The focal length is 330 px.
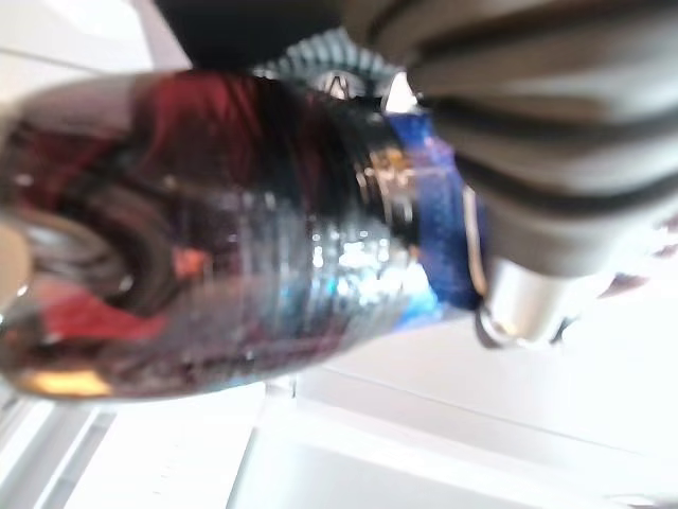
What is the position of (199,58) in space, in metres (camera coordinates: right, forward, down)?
(-0.032, 0.072, -0.047)

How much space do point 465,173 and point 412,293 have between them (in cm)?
3.4

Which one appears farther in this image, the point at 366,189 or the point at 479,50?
the point at 366,189

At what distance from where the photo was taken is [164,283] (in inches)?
2.66

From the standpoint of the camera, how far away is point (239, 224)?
0.229 feet

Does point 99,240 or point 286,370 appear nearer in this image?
point 99,240

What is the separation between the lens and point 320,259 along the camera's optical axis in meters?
0.079

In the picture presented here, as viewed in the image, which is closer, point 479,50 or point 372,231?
point 479,50

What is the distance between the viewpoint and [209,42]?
0.221ft

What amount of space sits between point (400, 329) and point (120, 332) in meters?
0.068

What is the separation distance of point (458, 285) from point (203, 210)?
0.213 ft

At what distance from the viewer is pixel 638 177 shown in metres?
0.050

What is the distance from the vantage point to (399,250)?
0.083 m

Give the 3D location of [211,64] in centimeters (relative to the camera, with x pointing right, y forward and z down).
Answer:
(-2.9, 7.3, -4.6)

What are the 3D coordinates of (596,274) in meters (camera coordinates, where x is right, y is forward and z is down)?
(0.049, 0.065, 0.000)

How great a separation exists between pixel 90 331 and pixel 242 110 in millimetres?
54

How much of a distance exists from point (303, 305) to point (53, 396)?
0.054 m

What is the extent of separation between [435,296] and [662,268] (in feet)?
0.444

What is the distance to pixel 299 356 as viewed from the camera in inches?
3.28

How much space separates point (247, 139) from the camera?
70 mm

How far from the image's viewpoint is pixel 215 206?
0.224 feet
